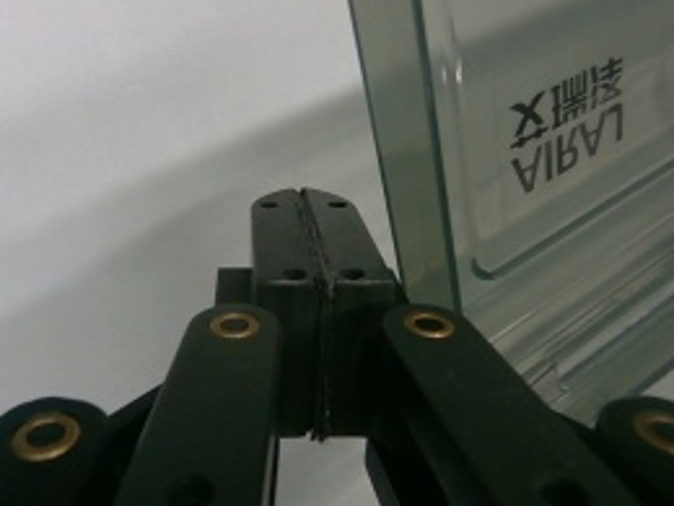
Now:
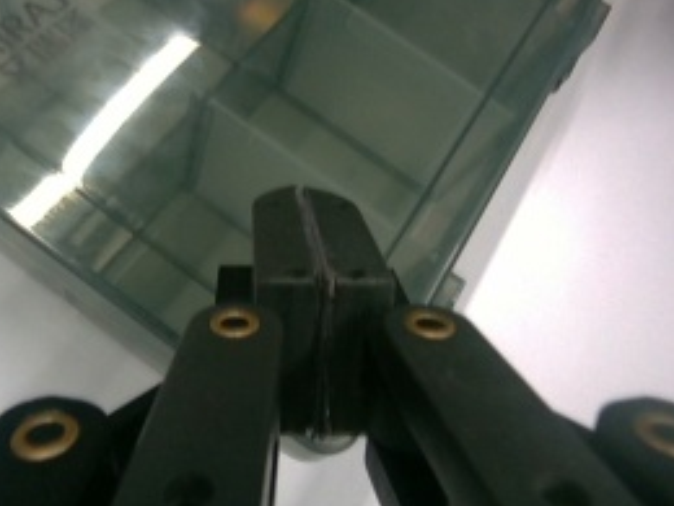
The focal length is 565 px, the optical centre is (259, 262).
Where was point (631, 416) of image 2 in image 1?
on the gripper
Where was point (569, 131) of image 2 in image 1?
out of view
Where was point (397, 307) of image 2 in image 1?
on the gripper
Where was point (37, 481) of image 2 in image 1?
on the gripper
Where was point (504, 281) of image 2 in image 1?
out of view
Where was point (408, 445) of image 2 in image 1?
on the gripper
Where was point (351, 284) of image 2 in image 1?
on the gripper
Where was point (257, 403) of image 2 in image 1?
on the gripper
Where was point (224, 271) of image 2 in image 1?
on the gripper
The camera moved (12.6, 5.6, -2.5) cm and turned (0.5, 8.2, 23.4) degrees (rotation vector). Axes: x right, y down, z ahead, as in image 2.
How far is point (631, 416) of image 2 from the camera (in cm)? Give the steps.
In image 1: it moves with the camera, so can't triangulate
Depth: about 6.2 cm
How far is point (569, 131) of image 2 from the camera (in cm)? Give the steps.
In image 1: out of view, so can't triangulate
Depth: about 21.2 cm
